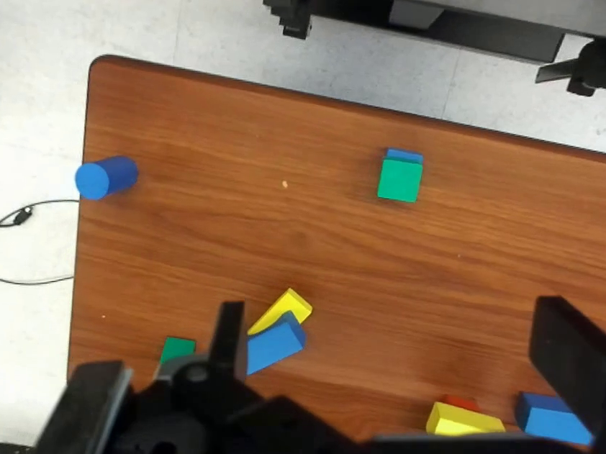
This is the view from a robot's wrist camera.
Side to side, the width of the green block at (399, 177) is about 1.2 in.
